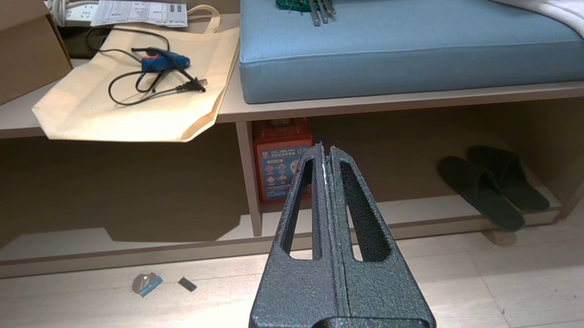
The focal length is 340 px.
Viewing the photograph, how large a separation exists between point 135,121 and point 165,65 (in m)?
0.159

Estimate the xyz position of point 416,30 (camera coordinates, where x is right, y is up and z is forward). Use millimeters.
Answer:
(221, 236, 608)

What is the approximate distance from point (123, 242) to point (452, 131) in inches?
39.41

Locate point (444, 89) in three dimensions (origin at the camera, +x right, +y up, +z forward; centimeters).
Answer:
(28.2, 13.7, 63.1)

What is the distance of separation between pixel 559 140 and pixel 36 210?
1.362 meters

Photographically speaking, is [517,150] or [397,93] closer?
[397,93]

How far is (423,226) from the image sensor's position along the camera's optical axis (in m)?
0.860

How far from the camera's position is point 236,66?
71.5cm

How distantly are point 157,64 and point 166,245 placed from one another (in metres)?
0.415

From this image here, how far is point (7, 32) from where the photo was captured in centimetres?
60.0

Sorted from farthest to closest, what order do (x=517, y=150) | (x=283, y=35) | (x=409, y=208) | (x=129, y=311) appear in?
1. (x=517, y=150)
2. (x=409, y=208)
3. (x=129, y=311)
4. (x=283, y=35)

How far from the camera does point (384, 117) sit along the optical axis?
1149mm

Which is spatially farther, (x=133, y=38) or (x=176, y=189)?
(x=176, y=189)

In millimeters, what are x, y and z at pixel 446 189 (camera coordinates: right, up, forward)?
(420, -69, 922)

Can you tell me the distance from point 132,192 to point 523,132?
3.682 feet

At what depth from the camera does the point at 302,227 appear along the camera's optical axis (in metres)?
0.834

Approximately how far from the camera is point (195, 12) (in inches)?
36.21

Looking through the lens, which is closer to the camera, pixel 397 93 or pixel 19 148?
pixel 397 93

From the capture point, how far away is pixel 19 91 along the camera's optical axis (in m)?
0.645

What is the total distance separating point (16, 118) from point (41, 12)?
0.200 m

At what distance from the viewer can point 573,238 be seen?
88.2 centimetres

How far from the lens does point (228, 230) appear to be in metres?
0.835

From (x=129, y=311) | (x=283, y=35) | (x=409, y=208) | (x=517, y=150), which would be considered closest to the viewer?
(x=283, y=35)
